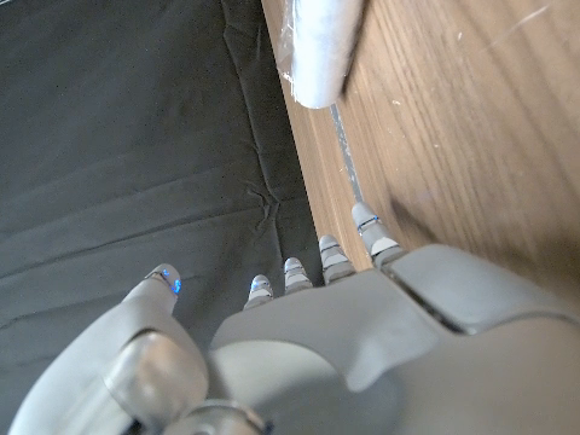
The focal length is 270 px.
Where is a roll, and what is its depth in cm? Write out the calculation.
Position in the image: (320, 50)
Endpoints: (291, 54), (352, 54)
Size in the image = 352 - 291 = 61 px
Actual size: about 4.4 cm
Depth = focal length * actual size / size in the image = 270 * 4.4 / 61 = 19.5 cm
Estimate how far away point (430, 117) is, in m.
0.136
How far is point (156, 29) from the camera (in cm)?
66.5
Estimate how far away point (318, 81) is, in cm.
21.3
